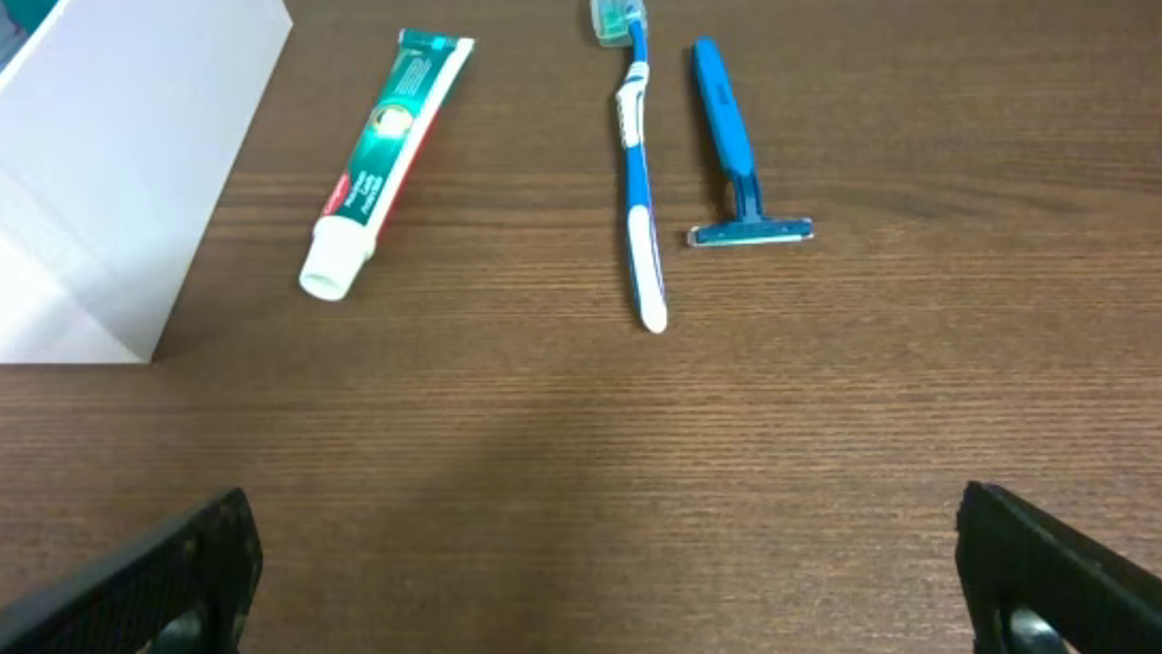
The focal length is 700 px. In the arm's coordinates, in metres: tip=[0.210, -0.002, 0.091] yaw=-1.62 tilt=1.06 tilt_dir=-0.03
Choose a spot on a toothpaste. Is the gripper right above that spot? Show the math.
Toothpaste: at (387, 146)
Spot straight below the gripper: (603, 648)
Gap right in the image ~ -0.083 m
Gap up in the image ~ 0.170 m
Image right, in the arm's axes = (cos(yaw), sin(yaw)) = (cos(-1.62), sin(-1.62)) = (-0.049, -0.999)
Image up, in the arm's axes = (-sin(yaw), cos(yaw)) = (0.999, -0.049)
Move = gap right * image right + gap up * image up = -0.083 * (-0.049, -0.999) + 0.170 * (0.999, -0.049) = (0.174, 0.075) m
New position = tip + move = (0.210, -0.002) + (0.174, 0.075) = (0.384, 0.073) m
Length of the move = sqrt(0.174**2 + 0.075**2) = 0.189 m
Lined up (within 0.02 m)? 0.189 >= 0.02, so no
